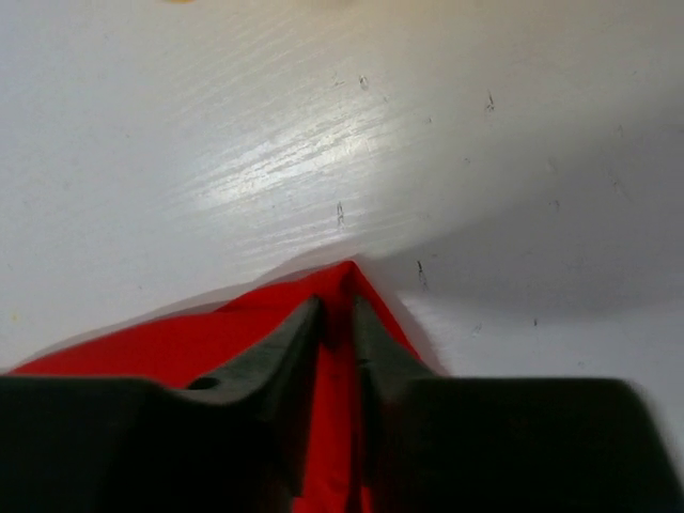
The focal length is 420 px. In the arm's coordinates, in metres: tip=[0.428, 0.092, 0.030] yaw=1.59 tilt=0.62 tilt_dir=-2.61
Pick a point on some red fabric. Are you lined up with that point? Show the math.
Red fabric: pixel (169, 352)
Where the gripper would land if lowered vertically: (342, 298)
Offset right in the image ≈ -0.081 m
Offset up in the image ≈ -0.036 m
Image right, in the arm's axes = (cos(yaw), sin(yaw)) = (cos(1.59), sin(1.59)) = (-0.019, 1.000)
Image up, in the arm's axes = (-sin(yaw), cos(yaw)) = (-1.000, -0.019)
Move = offset right * image right + offset up * image up = -0.081 * (-0.019, 1.000) + (-0.036) * (-1.000, -0.019) = (0.038, -0.080) m
New position = tip + move = (0.428, 0.092) + (0.038, -0.080) = (0.466, 0.012) m
Distance to move = sqrt(0.038^2 + (-0.080)^2) = 0.089 m
Lined up (within 0.02 m)? 0.089 >= 0.02, so no
